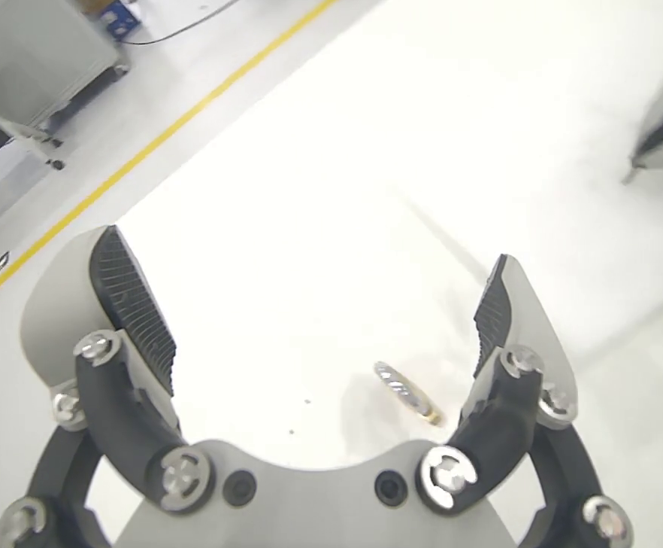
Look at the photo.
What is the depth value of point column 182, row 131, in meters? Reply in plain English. The camera sees point column 182, row 131 at a depth of 1.936 m.
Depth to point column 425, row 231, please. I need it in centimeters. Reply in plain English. The range from the camera to point column 425, row 231 is 29.4 cm.
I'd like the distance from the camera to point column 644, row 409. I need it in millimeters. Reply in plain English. Point column 644, row 409 appears at a camera distance of 204 mm.
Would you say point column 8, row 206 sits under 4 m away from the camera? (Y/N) Y
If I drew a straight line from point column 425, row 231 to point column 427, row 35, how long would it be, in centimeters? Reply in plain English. Going straight from point column 425, row 231 to point column 427, row 35 covers 26.0 cm.
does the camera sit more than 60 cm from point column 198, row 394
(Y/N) N
